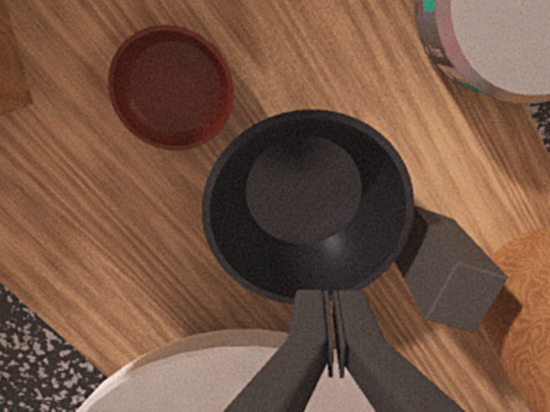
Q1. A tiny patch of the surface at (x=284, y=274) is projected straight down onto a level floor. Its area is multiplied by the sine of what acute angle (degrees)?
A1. 27°.

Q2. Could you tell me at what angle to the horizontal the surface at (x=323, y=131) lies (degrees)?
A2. 57°.

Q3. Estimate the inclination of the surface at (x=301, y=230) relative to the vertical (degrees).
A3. 90°.

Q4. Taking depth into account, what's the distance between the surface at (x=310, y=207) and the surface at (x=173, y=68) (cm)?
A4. 8.9 centimetres.

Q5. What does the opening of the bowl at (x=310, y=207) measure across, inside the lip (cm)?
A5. 8.3 centimetres.

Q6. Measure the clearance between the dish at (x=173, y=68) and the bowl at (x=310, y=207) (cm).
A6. 1.2 centimetres.

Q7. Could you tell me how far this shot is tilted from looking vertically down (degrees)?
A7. 23°.

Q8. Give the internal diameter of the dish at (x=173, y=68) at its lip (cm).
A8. 4.8 centimetres.

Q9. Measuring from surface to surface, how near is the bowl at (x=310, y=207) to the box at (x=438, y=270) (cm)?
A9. 1.1 centimetres.

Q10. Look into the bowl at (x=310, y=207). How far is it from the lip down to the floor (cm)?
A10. 2.7 centimetres.

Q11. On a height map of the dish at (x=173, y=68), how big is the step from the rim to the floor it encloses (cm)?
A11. 0.9 centimetres.

